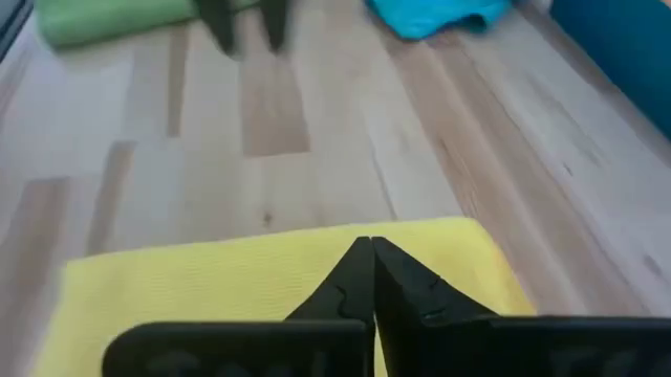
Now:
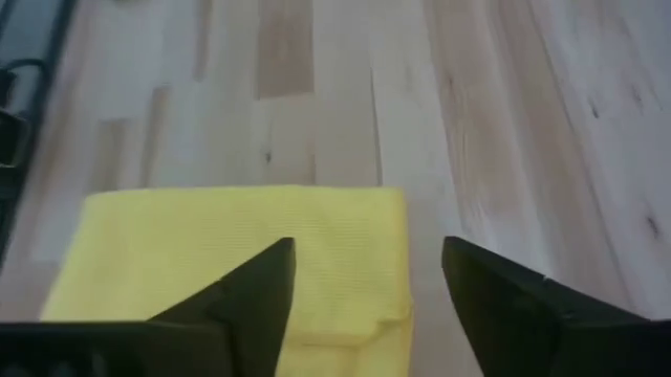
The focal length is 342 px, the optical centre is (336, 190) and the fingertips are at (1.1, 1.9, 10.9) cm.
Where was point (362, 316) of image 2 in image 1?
out of view
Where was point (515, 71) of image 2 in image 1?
[497, 139]
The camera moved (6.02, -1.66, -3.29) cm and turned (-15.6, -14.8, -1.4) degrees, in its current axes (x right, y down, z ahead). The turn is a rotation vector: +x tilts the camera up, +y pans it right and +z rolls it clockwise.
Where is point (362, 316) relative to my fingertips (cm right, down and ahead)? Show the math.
Match in image 1: out of view, so can't triangulate
Depth ≈ 17.5 cm
Right of the camera = (x - centre x) * depth / focal length = (362 - 336) * 17.5 / 342 = 1.3 cm
Down from the camera = (y - centre y) * depth / focal length = (316 - 190) * 17.5 / 342 = 6.4 cm
Offset = (right, down, depth) - fingertips = (1.3, 6.4, 17.5) - (1.1, 1.9, 10.9) = (0.2, 4.5, 6.6) cm
Is that point where the fingertips would close? no
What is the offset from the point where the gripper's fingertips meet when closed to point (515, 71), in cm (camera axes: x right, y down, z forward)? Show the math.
Match in image 1: (497, 139)
Lens distortion: small
Without the rotation = (497, 139) rotated by (15.6, 14.8, 1.4) degrees = (650, 22)
Disparity in x = 650 - 515 = 135 px
Pixels from centre = 650 - 336 = 314 px
Depth = (focal length * move right - pixels from centre * move ahead) / disparity = (342 * 6.02 - 314 * (-3.29)) / 135 = (2058.84 - (-1033.06)) / 135 = 3091.9 / 135 = 22.9 cm
Right of the camera = (x - centre x) * depth / focal length = (515 - 336) * 22.9 / 342 = 12.0 cm
Down from the camera = (y - centre y) * depth / focal length = (71 - 190) * 22.9 / 342 = -8.0 cm
Offset = (right, down, depth) - fingertips = (12.0, -8.0, 22.9) - (1.1, 1.9, 10.9) = (10.9, -9.9, 12.0) cm
Is that point where the fingertips would close? no
